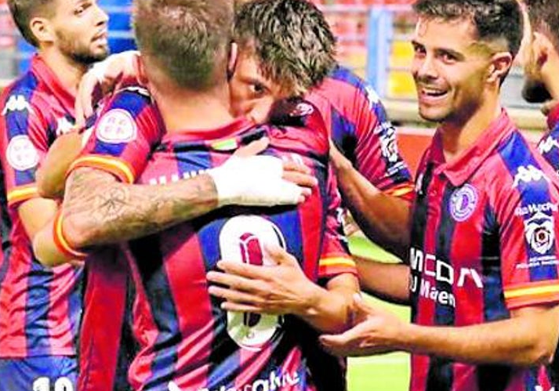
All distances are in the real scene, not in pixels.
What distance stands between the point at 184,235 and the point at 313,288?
1.00 ft

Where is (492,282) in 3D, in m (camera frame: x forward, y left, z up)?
(4.30, -0.49, -0.20)

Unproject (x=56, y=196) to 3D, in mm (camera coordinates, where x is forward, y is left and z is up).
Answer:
(4806, 572, -2)

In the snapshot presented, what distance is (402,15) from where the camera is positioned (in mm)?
17316

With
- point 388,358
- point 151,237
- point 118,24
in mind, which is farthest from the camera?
point 118,24

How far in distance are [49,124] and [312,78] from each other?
1.79 metres

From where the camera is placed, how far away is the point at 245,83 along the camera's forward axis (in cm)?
417

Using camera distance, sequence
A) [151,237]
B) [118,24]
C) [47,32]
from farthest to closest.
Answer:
[118,24], [47,32], [151,237]

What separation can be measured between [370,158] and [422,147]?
1055 cm

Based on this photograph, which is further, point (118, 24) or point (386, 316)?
point (118, 24)

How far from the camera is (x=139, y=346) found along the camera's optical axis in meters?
4.16

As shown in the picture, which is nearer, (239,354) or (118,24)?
(239,354)

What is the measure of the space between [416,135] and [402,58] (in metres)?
2.30

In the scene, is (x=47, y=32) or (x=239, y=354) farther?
(x=47, y=32)

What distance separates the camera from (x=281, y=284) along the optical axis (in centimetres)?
399

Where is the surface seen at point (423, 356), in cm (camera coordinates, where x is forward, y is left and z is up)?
(437, -34, -38)

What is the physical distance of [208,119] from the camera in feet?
13.5

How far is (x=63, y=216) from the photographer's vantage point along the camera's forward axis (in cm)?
409

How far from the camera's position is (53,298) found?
589 cm

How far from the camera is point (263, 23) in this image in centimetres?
408

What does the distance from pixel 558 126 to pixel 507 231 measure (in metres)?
0.51

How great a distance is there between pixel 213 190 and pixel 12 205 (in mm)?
1796

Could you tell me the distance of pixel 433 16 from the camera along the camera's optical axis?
4332 millimetres
